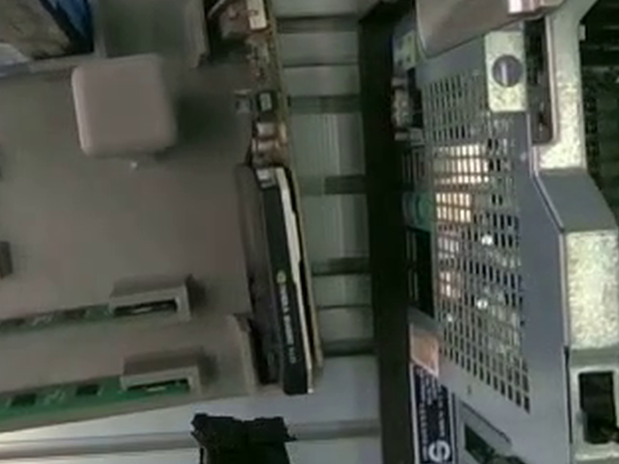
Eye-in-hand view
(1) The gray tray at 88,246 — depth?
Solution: Around 36.3 cm.
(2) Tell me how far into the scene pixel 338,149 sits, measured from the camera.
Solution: Around 38.5 cm.
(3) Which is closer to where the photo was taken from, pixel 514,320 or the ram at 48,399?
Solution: Pixel 514,320.
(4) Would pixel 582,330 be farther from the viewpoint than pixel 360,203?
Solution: No.
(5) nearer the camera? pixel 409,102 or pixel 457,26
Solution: Pixel 457,26.
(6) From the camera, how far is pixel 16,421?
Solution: Around 34.8 cm.
